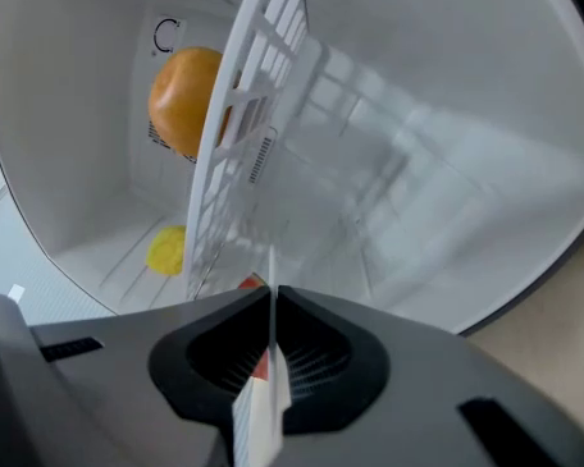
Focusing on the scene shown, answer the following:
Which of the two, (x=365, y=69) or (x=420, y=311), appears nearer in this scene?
(x=420, y=311)

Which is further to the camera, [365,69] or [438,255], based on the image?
[365,69]

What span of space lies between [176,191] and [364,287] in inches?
13.13

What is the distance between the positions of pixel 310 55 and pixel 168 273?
0.893 feet

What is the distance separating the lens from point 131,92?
186mm

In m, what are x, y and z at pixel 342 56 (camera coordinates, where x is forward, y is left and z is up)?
(0.154, -0.060, 0.189)

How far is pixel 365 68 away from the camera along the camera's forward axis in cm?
16.0

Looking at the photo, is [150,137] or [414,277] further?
[150,137]

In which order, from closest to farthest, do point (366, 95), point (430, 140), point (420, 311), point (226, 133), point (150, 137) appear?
point (226, 133)
point (420, 311)
point (430, 140)
point (366, 95)
point (150, 137)

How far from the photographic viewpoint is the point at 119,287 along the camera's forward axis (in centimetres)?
22.3

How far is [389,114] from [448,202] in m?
0.133

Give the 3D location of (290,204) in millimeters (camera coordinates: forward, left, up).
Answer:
(300, 3, 46)

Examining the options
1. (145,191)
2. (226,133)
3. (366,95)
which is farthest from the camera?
(145,191)

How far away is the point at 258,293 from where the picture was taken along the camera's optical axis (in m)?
0.104

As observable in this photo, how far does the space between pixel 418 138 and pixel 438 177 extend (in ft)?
0.216

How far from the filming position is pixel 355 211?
0.278 m

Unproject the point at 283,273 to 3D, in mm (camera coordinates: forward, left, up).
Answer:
(363, 15, -74)

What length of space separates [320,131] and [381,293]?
195 millimetres

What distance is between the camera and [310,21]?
0.129 meters

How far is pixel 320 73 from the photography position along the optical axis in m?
0.170

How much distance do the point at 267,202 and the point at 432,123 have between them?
247 millimetres

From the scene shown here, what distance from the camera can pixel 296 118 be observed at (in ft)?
0.690

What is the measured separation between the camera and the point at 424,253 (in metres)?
0.145
